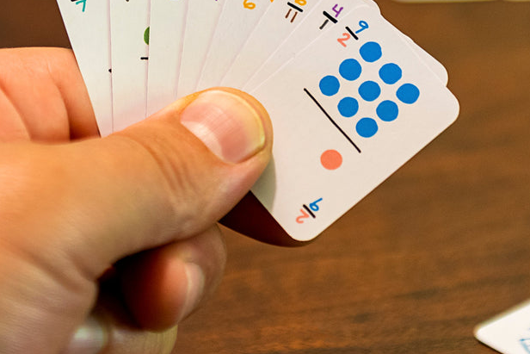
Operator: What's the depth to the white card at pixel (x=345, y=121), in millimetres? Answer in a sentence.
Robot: In camera coordinates, the white card at pixel (x=345, y=121) has a depth of 530 mm.
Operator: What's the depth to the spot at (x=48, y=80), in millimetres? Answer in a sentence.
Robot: In camera coordinates, the spot at (x=48, y=80) has a depth of 530 mm.
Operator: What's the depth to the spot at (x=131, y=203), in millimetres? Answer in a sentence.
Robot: In camera coordinates, the spot at (x=131, y=203) has a depth of 475 mm.
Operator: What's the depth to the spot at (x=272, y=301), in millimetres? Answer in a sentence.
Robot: In camera coordinates, the spot at (x=272, y=301) has a depth of 560 mm.
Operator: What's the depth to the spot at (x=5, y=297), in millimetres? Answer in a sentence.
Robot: In camera coordinates, the spot at (x=5, y=297) has a depth of 459 mm.
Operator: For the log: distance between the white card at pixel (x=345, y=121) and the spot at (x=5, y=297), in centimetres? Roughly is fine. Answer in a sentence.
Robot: The 3D distance between the white card at pixel (x=345, y=121) and the spot at (x=5, y=297) comes to 12 cm.
